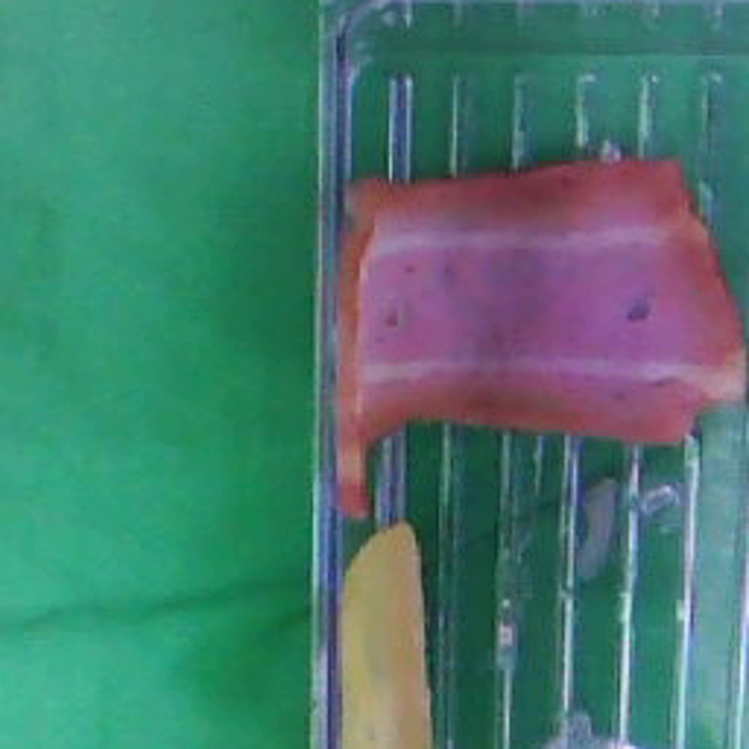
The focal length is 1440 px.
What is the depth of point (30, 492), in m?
0.263
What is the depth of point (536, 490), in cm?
26.6
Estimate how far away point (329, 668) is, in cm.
26.1
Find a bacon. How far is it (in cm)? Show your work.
Location: (554, 299)
Opposite edges: (340, 348), (739, 314)
Size in pixels = √((739 − 340)² + (348 − 314)²) = 400 px
Real size ≈ 7.0 cm
Depth = focal length × real size / size in pixels = 1440 × 7.0 / 400 = 25.2 cm
